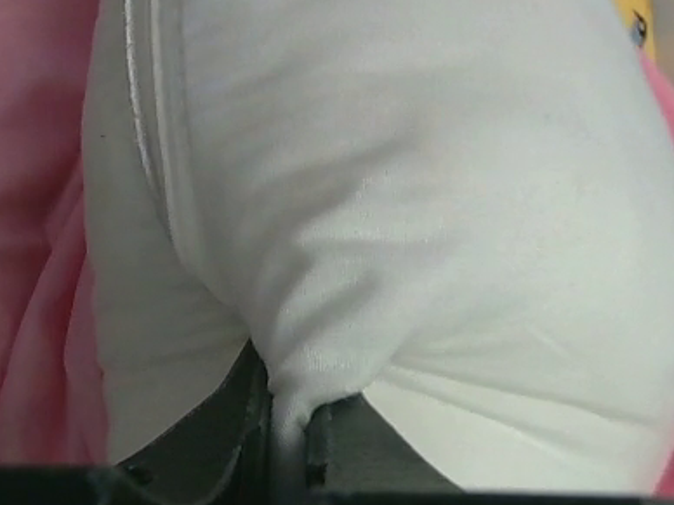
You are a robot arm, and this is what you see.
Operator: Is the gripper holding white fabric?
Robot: Yes, white fabric is pinched between the gripper's jaws.
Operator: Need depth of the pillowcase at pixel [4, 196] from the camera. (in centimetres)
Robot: 24.2 cm
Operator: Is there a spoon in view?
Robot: No, no spoon.
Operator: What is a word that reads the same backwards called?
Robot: It is called a palindrome.
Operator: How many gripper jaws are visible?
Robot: Two jaws.
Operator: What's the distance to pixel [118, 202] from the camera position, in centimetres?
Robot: 14.5 cm
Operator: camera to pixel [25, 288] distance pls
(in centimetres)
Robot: 24.6 cm
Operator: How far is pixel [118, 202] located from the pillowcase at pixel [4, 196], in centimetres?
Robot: 12.2 cm
